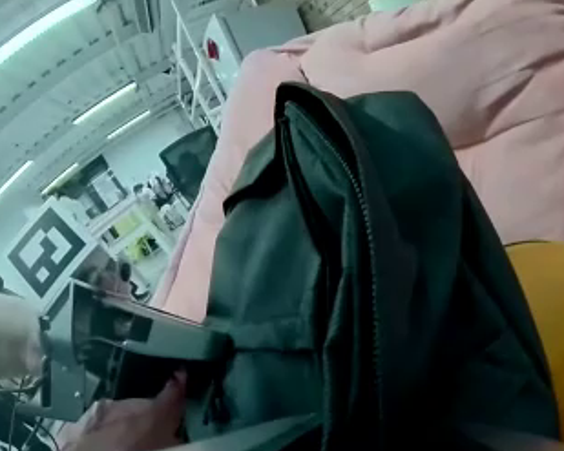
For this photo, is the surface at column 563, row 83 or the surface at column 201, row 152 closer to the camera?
surface at column 563, row 83
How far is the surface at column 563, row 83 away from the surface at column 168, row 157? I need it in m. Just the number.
2.497
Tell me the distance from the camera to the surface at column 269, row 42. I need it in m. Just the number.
1.747
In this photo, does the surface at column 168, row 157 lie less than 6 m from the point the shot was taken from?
yes
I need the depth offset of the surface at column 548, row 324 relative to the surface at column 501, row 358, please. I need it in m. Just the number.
0.032
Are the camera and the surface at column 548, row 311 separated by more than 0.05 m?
yes
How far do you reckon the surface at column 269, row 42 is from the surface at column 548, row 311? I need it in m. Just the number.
2.073
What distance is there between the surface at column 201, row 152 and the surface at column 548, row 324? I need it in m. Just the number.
2.632
